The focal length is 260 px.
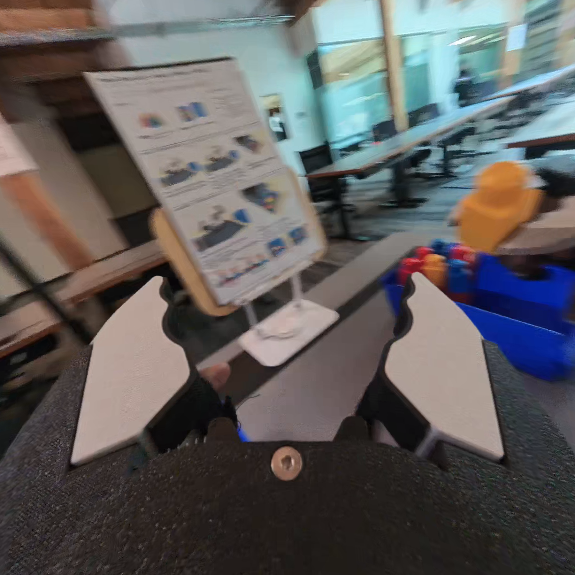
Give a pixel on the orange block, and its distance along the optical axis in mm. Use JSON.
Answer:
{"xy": [498, 207], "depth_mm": 171}

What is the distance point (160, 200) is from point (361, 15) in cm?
680.2

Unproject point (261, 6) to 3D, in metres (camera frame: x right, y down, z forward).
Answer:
(-0.438, -4.643, 4.175)

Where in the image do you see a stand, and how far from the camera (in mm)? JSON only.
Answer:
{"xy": [210, 177], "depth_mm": 494}

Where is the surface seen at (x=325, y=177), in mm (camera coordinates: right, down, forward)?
(403, -1177, 2712)

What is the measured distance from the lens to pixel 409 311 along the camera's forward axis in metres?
0.094

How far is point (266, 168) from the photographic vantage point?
1.810 feet

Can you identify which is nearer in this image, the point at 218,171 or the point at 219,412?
the point at 219,412

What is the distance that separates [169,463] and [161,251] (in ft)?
6.017

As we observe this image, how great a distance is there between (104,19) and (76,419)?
5.496 metres

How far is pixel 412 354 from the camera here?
0.077 m

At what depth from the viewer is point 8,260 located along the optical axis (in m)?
1.062

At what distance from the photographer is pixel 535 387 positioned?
1.237ft

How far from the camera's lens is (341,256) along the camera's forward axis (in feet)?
8.538

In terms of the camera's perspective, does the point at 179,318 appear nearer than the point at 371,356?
Yes

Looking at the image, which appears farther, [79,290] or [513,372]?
[79,290]

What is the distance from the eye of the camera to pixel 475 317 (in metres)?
0.412

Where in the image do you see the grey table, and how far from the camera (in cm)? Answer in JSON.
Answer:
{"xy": [312, 396], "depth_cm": 47.1}

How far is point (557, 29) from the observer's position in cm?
426.7

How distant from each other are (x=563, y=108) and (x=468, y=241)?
2713 mm
